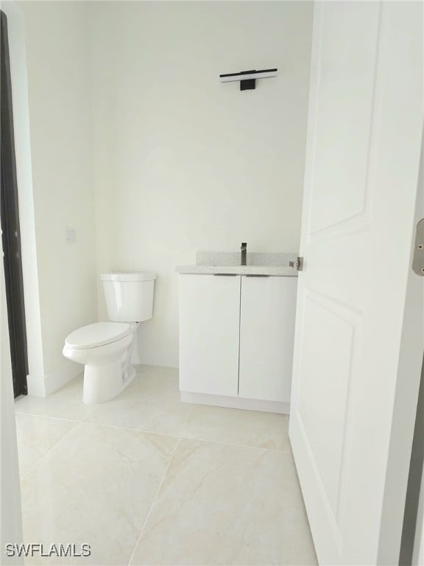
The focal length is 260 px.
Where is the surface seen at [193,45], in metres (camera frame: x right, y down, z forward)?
(-0.12, -1.62, 1.75)

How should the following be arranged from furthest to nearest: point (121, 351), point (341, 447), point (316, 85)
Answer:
point (121, 351) → point (316, 85) → point (341, 447)

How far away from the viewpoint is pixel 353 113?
65 centimetres

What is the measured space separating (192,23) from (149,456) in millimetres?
2601

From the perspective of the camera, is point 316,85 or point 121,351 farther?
point 121,351

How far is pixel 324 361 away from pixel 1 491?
819 mm

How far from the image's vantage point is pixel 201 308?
149 cm

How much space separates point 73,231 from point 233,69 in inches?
61.6

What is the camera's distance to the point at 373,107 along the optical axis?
55 centimetres

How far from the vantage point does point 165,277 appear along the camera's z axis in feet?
6.57

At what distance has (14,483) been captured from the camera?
0.51m

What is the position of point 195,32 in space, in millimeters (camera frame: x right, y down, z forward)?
(-112, -1692, 1740)

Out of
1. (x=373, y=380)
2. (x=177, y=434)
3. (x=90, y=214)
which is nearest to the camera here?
(x=373, y=380)

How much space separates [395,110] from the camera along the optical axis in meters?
0.46

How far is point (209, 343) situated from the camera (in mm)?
1507

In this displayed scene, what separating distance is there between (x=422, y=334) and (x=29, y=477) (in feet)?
4.76

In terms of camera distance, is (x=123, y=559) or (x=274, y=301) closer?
(x=123, y=559)

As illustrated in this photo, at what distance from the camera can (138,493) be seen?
1.00 meters

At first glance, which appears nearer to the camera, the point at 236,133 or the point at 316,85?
the point at 316,85

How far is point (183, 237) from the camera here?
1942 millimetres

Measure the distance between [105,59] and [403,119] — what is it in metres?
2.28

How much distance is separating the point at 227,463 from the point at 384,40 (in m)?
1.46

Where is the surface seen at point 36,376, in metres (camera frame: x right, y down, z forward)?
(-1.12, 0.60, 1.65)
